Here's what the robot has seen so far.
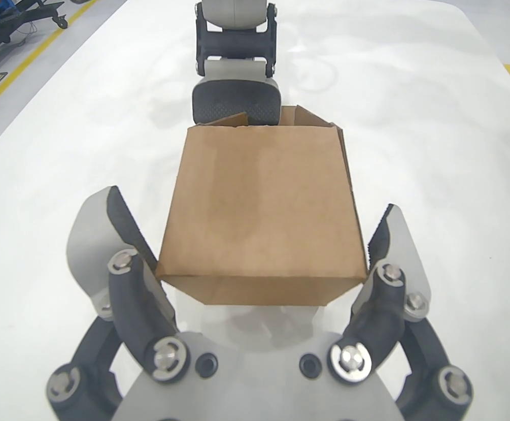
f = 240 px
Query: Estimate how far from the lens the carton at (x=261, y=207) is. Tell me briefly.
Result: Around 10.4 cm.
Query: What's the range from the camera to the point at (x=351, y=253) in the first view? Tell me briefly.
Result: I'd say 9.4 cm.
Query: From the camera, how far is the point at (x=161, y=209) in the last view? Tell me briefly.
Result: It's roughly 20.0 cm from the lens.
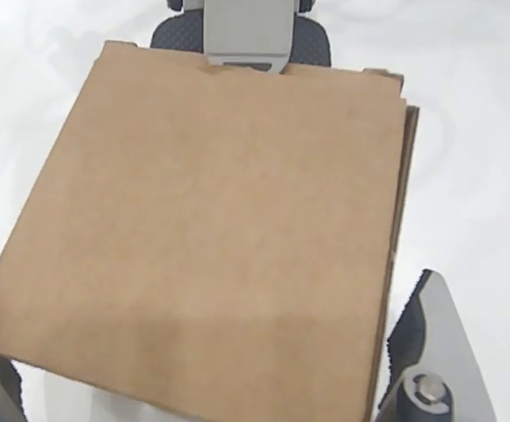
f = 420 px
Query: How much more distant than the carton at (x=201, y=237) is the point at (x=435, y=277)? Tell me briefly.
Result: by 2.1 cm
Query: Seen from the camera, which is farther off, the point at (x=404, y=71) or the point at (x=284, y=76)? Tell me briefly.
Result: Probably the point at (x=404, y=71).
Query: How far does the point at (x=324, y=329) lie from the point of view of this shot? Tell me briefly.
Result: About 9.0 cm.
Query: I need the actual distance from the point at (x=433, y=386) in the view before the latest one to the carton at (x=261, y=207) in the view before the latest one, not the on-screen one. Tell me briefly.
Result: Roughly 7.9 cm.
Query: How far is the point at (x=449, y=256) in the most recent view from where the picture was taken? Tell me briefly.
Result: 17.8 cm or so.
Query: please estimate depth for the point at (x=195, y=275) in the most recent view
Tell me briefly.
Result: About 9.3 cm from the camera.
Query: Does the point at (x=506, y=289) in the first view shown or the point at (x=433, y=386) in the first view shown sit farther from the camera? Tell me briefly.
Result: I'd go with the point at (x=506, y=289) in the first view shown.
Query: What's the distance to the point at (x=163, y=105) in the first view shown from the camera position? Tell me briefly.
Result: I'd estimate 26.1 cm.
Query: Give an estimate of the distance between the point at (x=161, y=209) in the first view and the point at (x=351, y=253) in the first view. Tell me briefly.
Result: It's about 15.6 cm.
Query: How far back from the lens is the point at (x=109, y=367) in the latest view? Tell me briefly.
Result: That's 7.5 cm.
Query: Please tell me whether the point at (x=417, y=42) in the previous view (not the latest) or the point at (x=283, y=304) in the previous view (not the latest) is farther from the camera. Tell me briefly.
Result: It would be the point at (x=417, y=42) in the previous view (not the latest).
